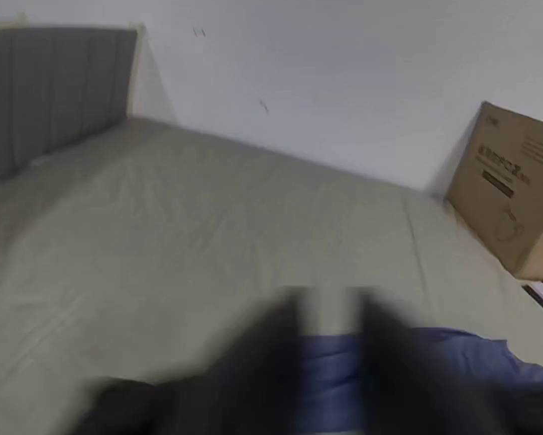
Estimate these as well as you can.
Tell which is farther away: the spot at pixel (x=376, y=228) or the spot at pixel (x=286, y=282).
spot at pixel (x=376, y=228)

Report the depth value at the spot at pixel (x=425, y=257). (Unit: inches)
29.8

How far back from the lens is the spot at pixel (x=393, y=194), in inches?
46.2

